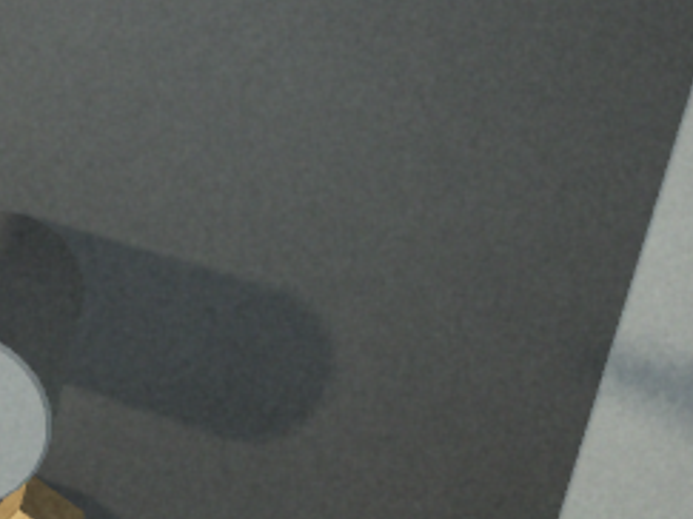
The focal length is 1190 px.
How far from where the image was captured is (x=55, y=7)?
0.303m

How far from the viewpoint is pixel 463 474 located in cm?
36.9

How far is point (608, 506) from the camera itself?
0.380m

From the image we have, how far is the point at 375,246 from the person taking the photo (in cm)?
33.8
